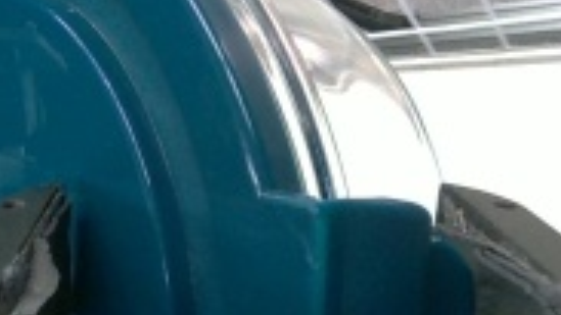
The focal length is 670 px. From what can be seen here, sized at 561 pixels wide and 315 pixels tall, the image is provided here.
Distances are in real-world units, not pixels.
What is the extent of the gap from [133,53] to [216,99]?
1.9 cm

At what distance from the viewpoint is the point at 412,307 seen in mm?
74

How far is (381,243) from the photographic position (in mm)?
71

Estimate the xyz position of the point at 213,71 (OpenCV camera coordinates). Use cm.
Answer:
(-0.8, -1.0, 7.9)

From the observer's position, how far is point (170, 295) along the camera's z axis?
83mm

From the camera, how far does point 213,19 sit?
80 mm

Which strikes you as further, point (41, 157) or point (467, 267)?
point (41, 157)

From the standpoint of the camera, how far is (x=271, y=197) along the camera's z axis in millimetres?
73

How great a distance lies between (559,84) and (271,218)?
40.1 centimetres

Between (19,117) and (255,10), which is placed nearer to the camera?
(255,10)

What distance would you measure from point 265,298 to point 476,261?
0.028 meters

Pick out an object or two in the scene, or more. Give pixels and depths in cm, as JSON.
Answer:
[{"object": "container", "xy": [84, 136], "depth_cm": 9.9}]

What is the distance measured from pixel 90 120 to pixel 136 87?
0.037 ft

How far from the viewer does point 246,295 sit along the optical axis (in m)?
0.076

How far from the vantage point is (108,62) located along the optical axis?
0.306 ft

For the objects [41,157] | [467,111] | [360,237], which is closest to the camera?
[360,237]

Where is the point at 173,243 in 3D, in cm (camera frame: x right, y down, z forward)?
(-1.4, 1.1, 8.4)

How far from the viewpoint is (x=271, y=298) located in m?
0.073
